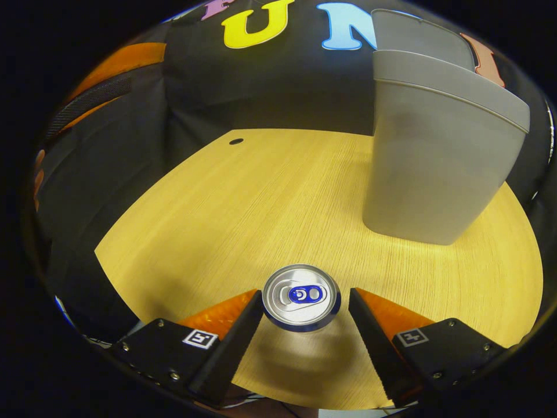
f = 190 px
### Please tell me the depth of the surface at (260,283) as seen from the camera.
About 22.9cm

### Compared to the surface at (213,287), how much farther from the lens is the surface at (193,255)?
About 4.7cm

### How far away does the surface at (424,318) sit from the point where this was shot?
About 6.7cm

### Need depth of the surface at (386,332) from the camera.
About 6.7cm

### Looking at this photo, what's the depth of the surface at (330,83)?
About 41.3cm

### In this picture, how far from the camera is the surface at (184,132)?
About 72.1cm

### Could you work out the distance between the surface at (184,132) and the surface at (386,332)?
About 96.4cm

